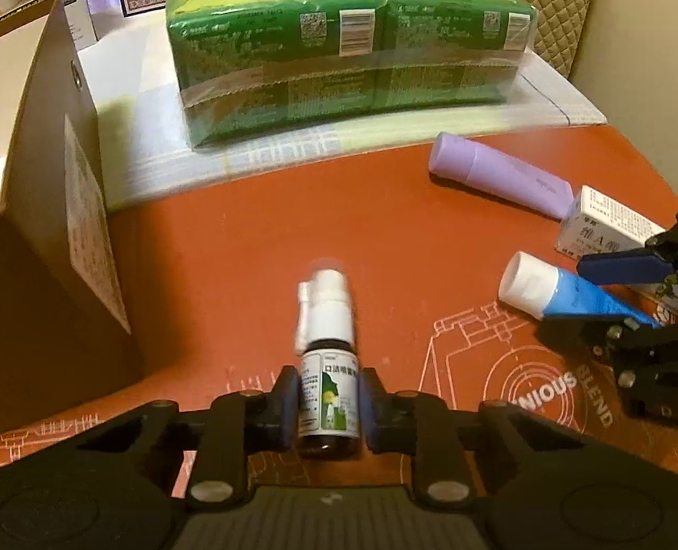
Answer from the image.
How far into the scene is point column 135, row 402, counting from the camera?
Roughly 0.164 m

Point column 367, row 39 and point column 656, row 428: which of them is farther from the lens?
Point column 367, row 39

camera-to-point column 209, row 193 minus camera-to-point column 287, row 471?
Roughly 0.084 m

